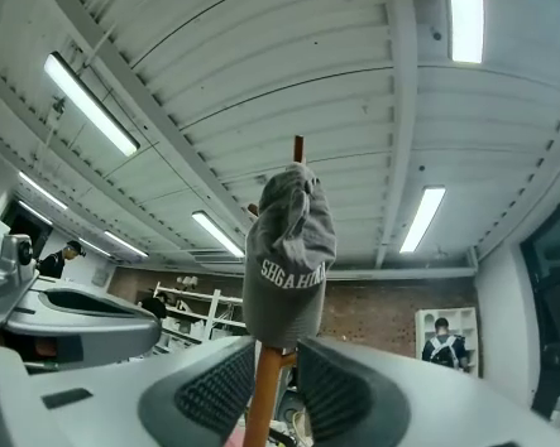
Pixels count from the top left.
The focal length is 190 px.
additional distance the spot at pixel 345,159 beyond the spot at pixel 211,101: 0.27m
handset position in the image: not in this picture
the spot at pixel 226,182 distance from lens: 2.06m
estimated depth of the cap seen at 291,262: 0.19m
